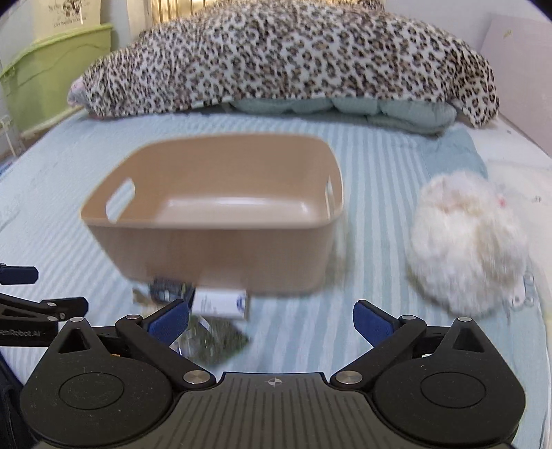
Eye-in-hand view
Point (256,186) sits 40 cm from the camera.
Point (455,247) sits 24 cm from the camera.
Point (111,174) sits 30 cm from the camera.
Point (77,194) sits 44 cm from the camera.
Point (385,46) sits 47 cm from the camera.
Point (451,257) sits 23 cm from the camera.
